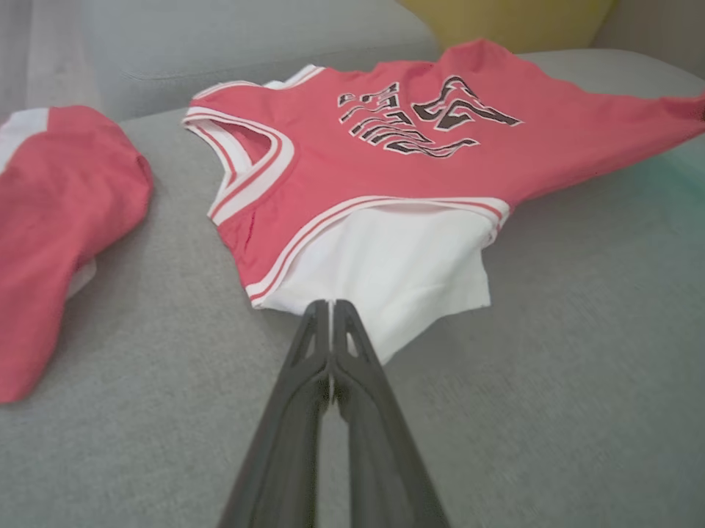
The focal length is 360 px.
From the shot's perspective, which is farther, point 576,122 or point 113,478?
point 576,122

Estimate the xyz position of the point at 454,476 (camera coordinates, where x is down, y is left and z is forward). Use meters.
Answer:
(0.103, -0.049, 0.171)

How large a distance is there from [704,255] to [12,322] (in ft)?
1.501

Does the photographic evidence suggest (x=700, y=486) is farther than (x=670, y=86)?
No

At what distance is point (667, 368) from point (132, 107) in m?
0.617

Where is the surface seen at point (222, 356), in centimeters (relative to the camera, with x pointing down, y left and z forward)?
(4.9, 7.0, 18.6)

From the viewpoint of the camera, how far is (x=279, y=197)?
9.49 inches

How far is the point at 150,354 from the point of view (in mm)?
182

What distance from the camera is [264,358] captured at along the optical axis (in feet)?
0.618

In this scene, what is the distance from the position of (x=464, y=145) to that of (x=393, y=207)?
142 mm

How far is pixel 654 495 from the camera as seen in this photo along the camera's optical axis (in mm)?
186

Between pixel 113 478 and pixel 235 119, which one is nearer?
pixel 113 478

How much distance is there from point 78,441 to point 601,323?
30.1cm

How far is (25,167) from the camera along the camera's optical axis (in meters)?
0.212

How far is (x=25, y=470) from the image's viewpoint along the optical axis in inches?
5.67

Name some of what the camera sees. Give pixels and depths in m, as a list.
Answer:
- garment (388,161): 0.269 m

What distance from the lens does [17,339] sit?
0.159 meters

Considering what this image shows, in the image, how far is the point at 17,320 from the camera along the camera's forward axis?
0.523 ft
